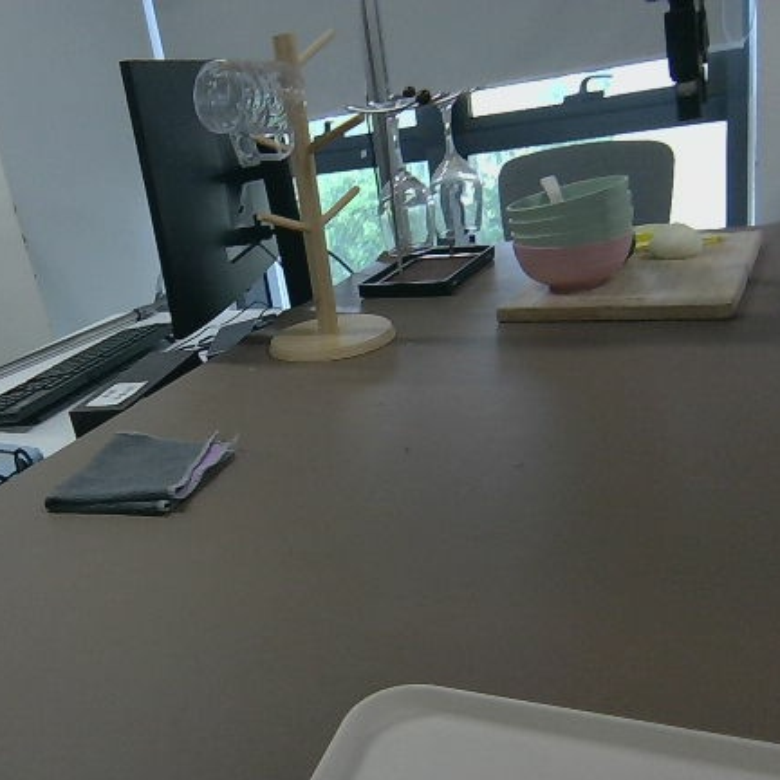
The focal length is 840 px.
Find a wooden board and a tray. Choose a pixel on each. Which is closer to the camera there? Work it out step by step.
Wooden board: pixel (701, 287), depth: about 87.3 cm
Tray: pixel (432, 271), depth: about 118.8 cm
Depths: 87.3 < 118.8
Closer to the camera: wooden board
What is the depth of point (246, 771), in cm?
37.6
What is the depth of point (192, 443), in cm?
73.6
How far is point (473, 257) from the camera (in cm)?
121.6
